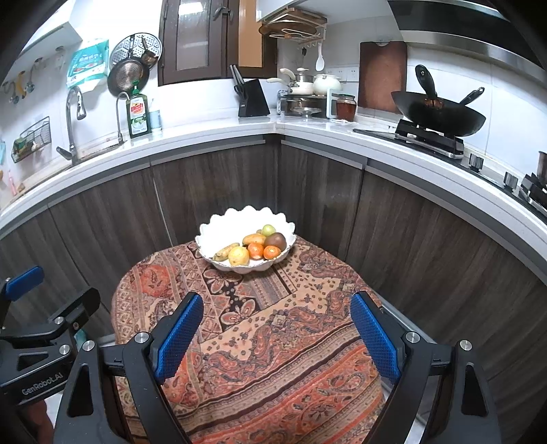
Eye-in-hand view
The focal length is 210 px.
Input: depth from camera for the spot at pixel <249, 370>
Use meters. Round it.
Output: About 0.33 meters.
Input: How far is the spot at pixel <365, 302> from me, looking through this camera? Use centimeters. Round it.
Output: About 10 centimeters.
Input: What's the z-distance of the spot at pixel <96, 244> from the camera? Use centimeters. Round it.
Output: About 52 centimeters.
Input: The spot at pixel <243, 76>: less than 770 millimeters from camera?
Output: No.
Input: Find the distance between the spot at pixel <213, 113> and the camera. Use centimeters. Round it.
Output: About 102 centimeters.
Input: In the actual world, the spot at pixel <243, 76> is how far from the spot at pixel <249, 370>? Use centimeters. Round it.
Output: About 144 centimeters.
